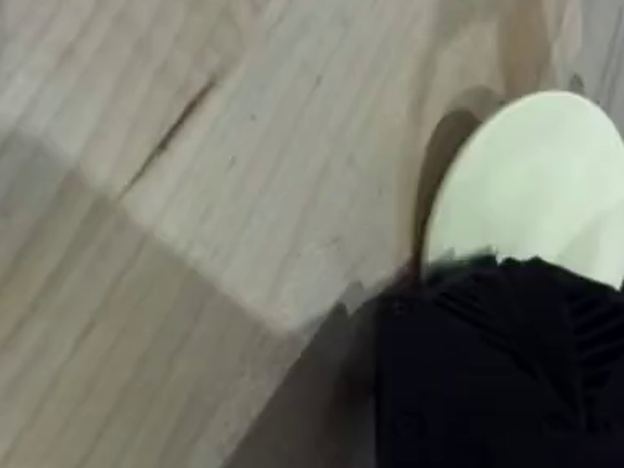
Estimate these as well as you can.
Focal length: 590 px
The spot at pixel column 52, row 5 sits 9 cm from the camera.
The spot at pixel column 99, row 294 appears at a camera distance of 10 cm.
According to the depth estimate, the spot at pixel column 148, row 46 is 11 cm from the camera.
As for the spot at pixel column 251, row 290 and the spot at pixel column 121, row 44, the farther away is the spot at pixel column 251, row 290.
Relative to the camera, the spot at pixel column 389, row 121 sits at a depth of 17 cm.
